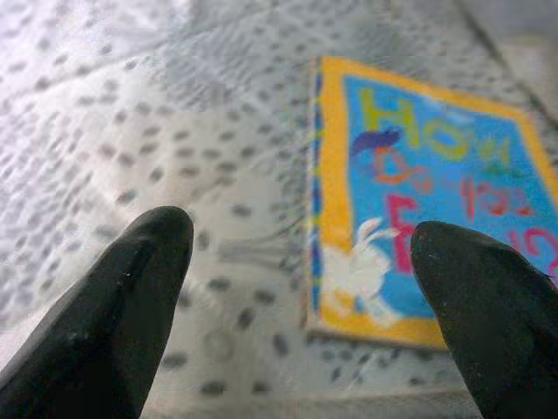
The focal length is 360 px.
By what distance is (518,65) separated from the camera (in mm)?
296

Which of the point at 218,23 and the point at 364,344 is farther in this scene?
the point at 218,23

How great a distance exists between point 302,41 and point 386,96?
7.0 cm

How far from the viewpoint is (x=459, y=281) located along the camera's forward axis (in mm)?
79

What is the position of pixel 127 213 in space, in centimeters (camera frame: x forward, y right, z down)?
(14.4, -6.5, 0.1)

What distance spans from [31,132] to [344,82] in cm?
17.1

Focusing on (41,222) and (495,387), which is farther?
(41,222)

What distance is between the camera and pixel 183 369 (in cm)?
11.8

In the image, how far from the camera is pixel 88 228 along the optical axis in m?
0.138

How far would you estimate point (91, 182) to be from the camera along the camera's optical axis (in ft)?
0.490

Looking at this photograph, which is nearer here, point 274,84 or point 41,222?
point 41,222

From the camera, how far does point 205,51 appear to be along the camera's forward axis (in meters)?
0.212

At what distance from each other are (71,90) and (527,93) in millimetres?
311

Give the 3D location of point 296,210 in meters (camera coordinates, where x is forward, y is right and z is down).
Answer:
(0.161, 0.005, 0.000)

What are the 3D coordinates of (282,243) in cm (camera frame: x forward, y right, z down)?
(15.0, -0.1, 1.4)

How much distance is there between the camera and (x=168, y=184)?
0.156m

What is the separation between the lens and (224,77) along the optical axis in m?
0.203

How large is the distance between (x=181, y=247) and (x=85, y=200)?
7.8 cm

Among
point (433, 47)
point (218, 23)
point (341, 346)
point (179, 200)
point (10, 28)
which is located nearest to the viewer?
point (341, 346)

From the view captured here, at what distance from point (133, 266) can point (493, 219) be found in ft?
0.577

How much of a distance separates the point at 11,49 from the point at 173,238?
0.177 meters

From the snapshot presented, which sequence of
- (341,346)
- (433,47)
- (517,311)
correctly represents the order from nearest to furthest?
(517,311) < (341,346) < (433,47)

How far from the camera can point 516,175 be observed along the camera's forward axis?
0.206 metres
